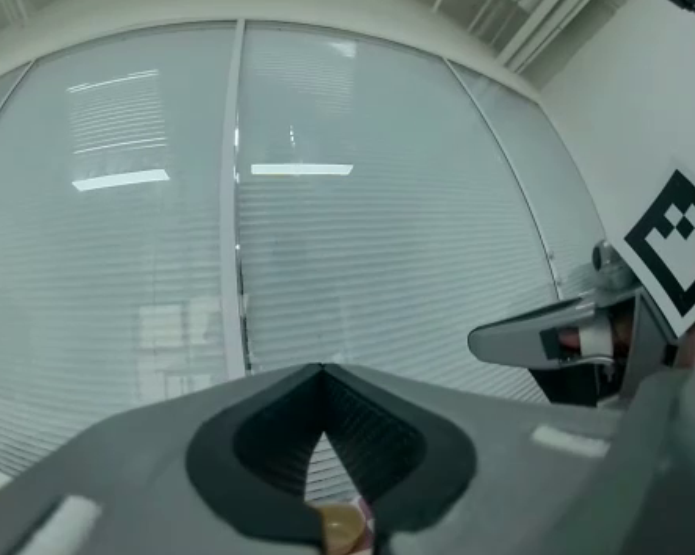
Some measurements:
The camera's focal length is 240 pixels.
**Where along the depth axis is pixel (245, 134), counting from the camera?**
about 489 mm

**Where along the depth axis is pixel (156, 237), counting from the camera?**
about 374 mm

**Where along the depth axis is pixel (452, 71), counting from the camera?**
about 914 mm

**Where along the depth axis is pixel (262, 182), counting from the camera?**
about 481 mm

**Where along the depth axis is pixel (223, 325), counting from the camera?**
about 390 mm

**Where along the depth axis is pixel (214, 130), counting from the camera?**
about 454 mm

